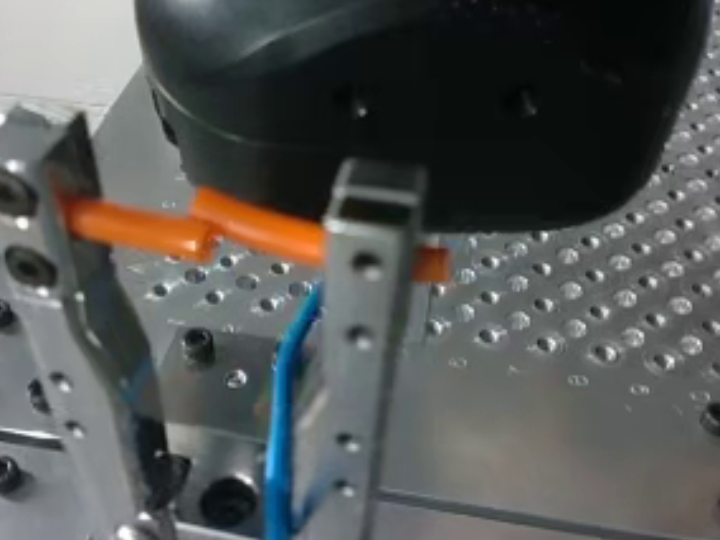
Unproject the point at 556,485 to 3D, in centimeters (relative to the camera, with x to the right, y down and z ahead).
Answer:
(5.9, 6.5, 23.3)

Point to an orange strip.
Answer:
(158, 226)

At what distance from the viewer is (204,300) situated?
0.279m

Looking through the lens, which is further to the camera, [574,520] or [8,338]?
[8,338]

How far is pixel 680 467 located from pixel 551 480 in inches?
1.64

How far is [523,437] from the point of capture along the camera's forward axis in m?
0.244

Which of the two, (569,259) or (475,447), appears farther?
(569,259)

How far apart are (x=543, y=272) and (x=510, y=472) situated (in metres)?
0.096

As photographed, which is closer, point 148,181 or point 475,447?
point 475,447

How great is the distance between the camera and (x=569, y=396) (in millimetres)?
258

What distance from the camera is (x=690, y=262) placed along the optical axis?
1.027ft

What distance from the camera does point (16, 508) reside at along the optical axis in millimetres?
213

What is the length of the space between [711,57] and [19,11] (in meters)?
1.379

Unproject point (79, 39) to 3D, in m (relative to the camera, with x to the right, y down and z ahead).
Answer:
(-0.545, -0.449, 1.497)

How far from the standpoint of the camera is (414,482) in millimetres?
229

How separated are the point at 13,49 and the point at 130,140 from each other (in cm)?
136.6

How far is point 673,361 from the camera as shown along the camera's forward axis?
0.895 feet

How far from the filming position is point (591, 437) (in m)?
0.246

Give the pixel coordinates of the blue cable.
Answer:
[282,439]
